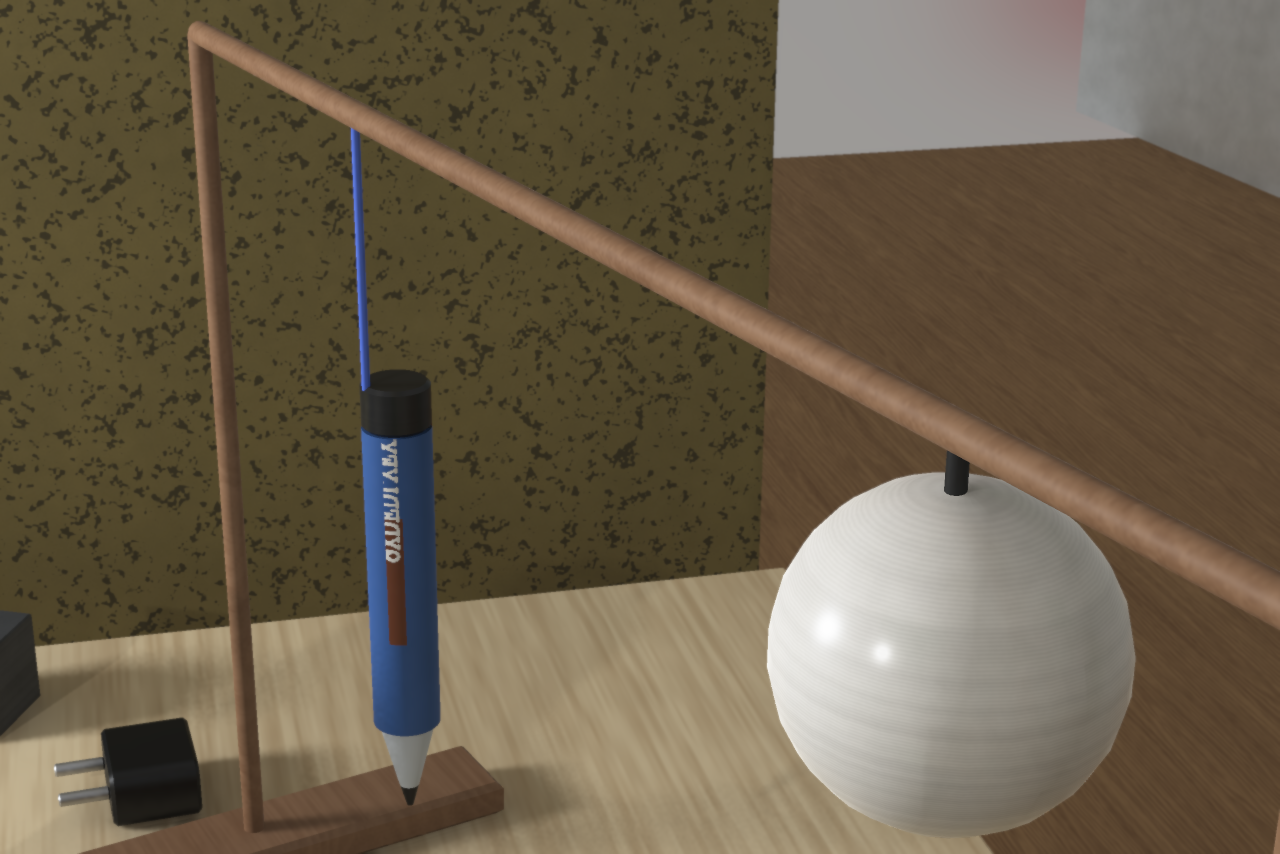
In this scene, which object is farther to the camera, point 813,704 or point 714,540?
point 714,540

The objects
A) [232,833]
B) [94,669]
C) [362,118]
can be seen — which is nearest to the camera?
[362,118]

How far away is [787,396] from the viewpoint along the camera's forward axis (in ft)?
11.969

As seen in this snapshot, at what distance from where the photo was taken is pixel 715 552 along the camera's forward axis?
3.035 feet

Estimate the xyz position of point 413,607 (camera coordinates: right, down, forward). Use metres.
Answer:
(-0.056, 0.045, 0.519)

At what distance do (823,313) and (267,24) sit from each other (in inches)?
130.45

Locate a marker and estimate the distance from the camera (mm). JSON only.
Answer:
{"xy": [401, 566], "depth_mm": 514}

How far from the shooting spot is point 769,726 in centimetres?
73.9

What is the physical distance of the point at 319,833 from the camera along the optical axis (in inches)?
25.63

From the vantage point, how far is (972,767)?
0.291m

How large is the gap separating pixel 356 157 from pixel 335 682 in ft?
1.080

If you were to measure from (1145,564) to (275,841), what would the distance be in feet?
8.318

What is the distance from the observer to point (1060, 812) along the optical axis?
95.17 inches

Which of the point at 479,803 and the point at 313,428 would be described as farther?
the point at 313,428

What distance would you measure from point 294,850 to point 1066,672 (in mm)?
404

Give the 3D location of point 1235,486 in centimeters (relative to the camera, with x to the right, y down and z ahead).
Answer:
(94.4, 9.4, 330.2)

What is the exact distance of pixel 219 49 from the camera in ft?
1.768

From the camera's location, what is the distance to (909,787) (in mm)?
296
